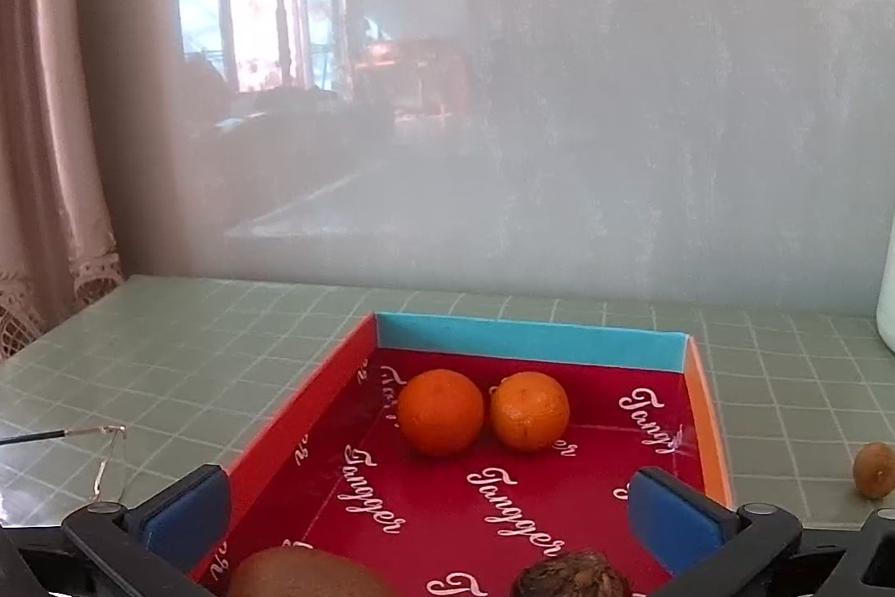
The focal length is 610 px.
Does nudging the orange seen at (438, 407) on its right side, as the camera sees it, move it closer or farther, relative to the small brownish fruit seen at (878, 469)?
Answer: farther
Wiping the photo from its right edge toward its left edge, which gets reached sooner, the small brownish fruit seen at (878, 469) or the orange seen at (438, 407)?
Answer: the small brownish fruit
